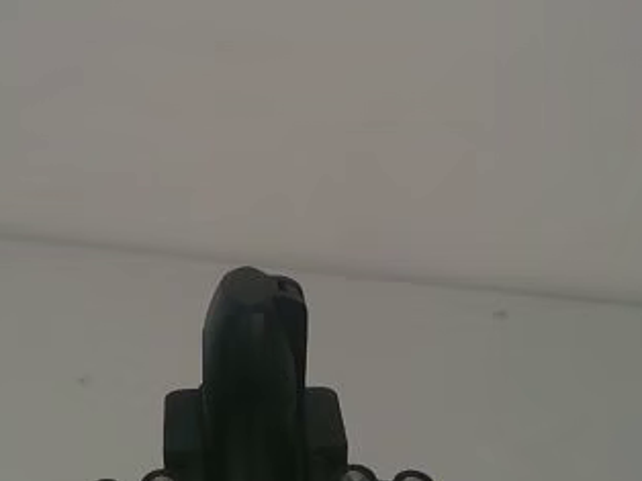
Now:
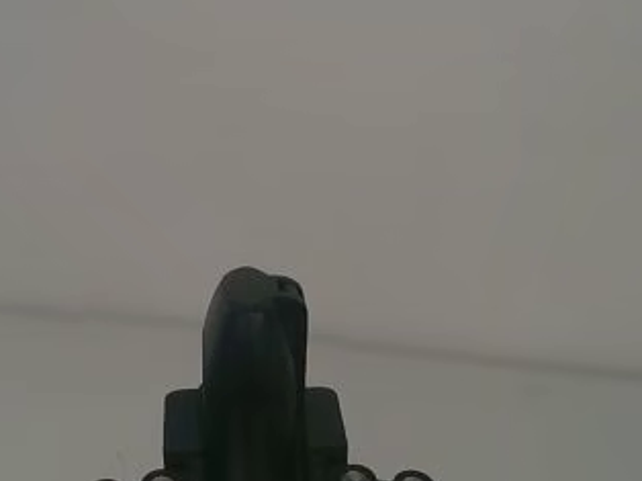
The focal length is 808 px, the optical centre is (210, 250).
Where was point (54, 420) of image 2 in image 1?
[11, 339]
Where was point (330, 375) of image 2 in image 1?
hidden
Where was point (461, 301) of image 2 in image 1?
[428, 230]
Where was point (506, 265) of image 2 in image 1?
[474, 192]
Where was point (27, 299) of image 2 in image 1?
out of view
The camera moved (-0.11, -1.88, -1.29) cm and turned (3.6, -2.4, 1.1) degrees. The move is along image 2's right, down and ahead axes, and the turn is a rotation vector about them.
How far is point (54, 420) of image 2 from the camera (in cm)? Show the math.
Same point in image 1: (11, 339)
Lens distortion: small
With the camera's turn undone = (11, 339) rotated by (-3.6, 2.4, -1.1) degrees = (47, 393)
Shift in y = 393 − 420 = -27 px
Pixels from centre = 393 − 250 = 143 px
Depth = (focal length × move down − pixels from centre × move ahead) ÷ shift = (808 × (-1.88) − 143 × (-1.29)) ÷ (-27) = (-1519.04 − (-184.47)) ÷ (-27) = -1334.57 ÷ (-27) = 49.4 cm
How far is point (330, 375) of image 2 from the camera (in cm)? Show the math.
Same point in image 1: hidden, so can't triangulate
Depth by eye ≈ 54.8 cm
